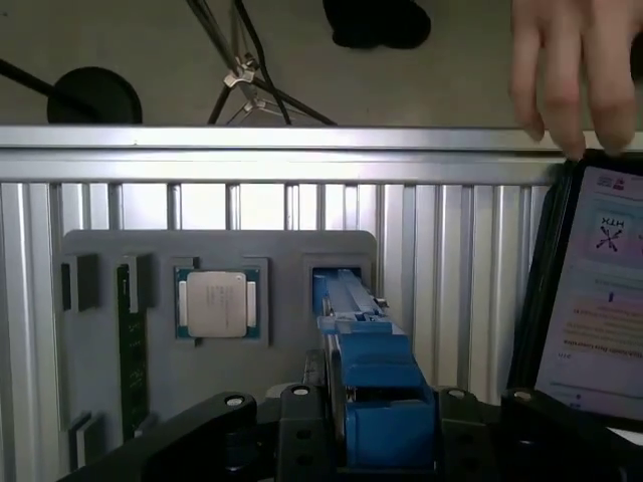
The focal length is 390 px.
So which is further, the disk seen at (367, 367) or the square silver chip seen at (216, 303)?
square silver chip
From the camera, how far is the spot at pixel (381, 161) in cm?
26.8
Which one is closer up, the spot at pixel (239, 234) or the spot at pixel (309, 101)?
spot at pixel (239, 234)
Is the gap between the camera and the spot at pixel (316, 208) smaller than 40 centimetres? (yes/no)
yes
